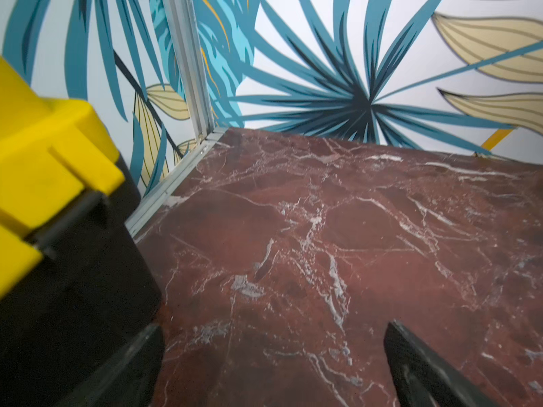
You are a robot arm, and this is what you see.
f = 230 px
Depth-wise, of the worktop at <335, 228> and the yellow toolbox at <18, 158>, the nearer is the yellow toolbox.
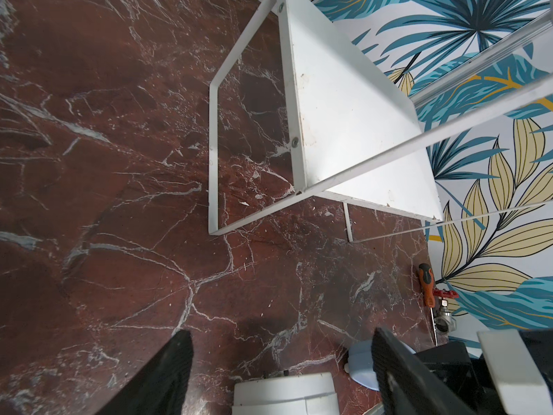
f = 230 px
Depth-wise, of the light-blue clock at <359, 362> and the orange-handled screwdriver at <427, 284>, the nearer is the light-blue clock.
